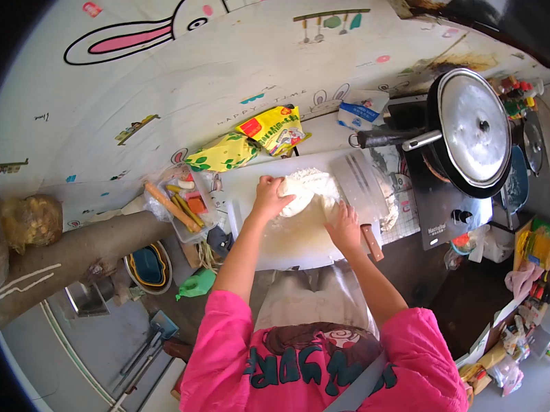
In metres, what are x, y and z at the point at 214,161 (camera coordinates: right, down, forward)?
(-0.142, -0.105, 0.479)

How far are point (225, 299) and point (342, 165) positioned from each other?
0.452 meters

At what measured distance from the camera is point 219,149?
1.485 ft

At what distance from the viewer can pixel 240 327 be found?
285 mm

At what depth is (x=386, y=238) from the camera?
1.894ft

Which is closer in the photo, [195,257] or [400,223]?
[400,223]

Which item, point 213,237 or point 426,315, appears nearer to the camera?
point 426,315

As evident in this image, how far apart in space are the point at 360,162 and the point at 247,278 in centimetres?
42.8

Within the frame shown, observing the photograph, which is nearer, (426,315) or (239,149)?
(426,315)

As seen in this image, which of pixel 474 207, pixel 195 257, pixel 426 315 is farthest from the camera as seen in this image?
pixel 195 257

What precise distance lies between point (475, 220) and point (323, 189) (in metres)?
0.519

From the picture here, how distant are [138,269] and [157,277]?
145 mm

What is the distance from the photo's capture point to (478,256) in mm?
762

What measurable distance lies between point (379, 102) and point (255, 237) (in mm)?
451

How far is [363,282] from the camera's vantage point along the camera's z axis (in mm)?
407

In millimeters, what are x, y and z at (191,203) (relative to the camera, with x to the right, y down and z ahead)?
(-260, -9, 627)

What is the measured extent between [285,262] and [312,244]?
0.103m

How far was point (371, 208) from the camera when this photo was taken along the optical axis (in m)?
0.555

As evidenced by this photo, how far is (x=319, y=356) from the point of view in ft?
0.743

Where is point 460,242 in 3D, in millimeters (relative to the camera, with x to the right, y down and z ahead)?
(889, 164, 721)

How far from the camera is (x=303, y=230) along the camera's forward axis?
0.601 metres

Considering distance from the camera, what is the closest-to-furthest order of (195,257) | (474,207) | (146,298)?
(474,207)
(195,257)
(146,298)

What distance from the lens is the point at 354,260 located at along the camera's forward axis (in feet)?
1.463
